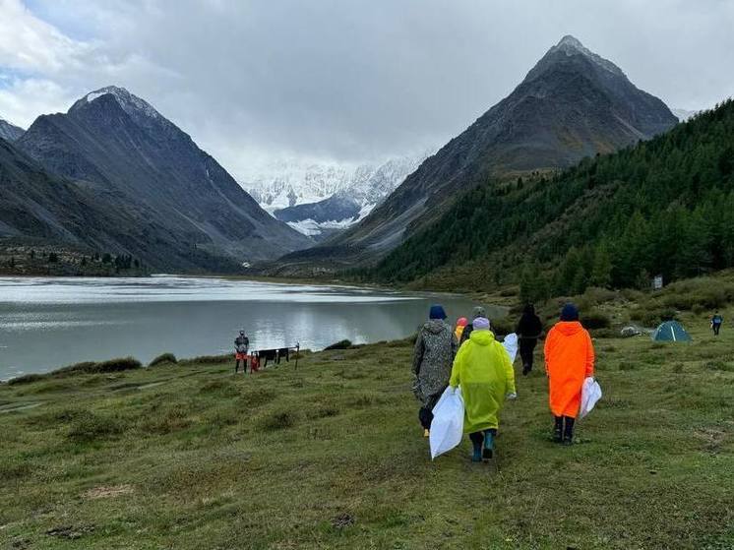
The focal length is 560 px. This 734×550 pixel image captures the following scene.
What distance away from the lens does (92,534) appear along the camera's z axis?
10016 mm

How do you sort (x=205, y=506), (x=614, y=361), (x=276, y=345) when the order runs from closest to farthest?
1. (x=205, y=506)
2. (x=614, y=361)
3. (x=276, y=345)

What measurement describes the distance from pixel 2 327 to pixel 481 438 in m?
70.4

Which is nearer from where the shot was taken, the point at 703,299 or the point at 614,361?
the point at 614,361

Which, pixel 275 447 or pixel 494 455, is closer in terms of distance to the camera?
pixel 494 455

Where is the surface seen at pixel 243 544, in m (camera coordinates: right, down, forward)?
(-1.93, 4.22, 8.73)

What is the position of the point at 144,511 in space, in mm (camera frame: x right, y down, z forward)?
(-4412, 4675, 11031)

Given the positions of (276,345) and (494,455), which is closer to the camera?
(494,455)

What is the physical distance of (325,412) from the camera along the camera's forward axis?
20.5m

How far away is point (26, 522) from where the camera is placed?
36.3ft

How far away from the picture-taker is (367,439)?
1552cm

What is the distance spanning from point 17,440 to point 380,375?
16.8 metres

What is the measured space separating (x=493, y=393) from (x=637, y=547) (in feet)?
14.4

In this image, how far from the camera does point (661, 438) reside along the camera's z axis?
12938 mm

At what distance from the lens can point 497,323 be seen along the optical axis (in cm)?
5566

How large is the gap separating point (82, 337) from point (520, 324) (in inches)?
2085

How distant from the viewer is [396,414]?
18438mm

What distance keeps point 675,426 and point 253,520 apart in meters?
10.6

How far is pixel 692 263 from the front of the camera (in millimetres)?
78375

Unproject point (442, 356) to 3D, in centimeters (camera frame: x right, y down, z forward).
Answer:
(182, 197, 1345)

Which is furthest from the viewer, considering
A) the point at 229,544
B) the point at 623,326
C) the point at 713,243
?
the point at 713,243

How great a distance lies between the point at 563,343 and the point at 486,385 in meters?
2.36

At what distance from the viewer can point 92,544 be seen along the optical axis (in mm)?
9531
